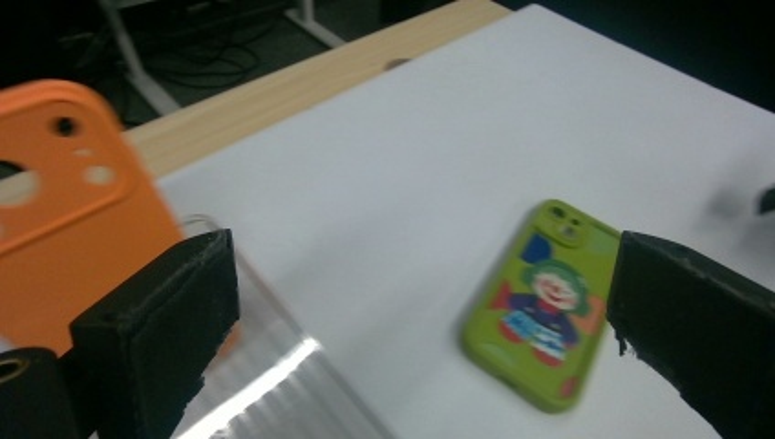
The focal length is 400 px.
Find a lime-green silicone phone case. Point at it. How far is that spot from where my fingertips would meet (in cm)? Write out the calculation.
Where the fingertips would meet: at (421, 246), depth: about 11.4 cm
Lime-green silicone phone case: at (534, 326), depth: about 24.7 cm
Ahead = object depth - fingertip depth = 24.7 - 11.4 = 13.3 cm
Right of the fingertips: about 8.2 cm
Down from the fingertips: about 5.9 cm
Distance = sqrt(ahead^2 + right^2 + down^2) = sqrt(13.3^2 + 8.2^2 + 5.9^2) = 16.7 cm
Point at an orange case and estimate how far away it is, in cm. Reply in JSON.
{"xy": [92, 225], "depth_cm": 14.8}
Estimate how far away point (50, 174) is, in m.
0.132
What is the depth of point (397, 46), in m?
0.499
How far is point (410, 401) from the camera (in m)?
0.224
